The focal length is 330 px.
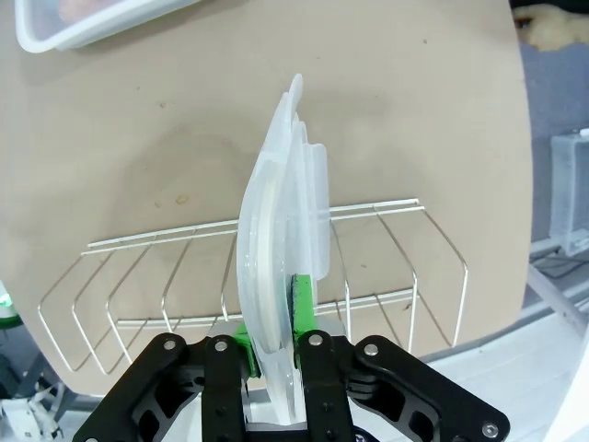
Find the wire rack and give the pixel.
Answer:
(222, 287)

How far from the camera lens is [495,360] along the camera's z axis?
1.291 m

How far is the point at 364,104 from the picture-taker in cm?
23.8

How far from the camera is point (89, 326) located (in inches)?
12.36

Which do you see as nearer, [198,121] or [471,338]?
[198,121]

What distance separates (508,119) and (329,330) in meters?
0.250

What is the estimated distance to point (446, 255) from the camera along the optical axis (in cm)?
28.6

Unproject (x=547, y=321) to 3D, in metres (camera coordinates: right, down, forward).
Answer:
(1.308, 0.485, 1.341)

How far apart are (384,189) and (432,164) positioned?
0.150ft

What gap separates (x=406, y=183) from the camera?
0.262 metres

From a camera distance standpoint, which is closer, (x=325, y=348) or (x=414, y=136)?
(x=325, y=348)

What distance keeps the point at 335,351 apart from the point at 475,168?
226 millimetres

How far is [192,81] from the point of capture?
23.0 centimetres

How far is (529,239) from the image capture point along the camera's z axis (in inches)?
11.13

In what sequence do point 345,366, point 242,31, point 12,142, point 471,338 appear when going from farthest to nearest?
point 471,338
point 12,142
point 242,31
point 345,366

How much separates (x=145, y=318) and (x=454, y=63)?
36.5 cm

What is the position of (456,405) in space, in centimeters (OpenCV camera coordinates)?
(4.4, 4.8, 7.5)

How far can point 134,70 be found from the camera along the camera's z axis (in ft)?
0.733
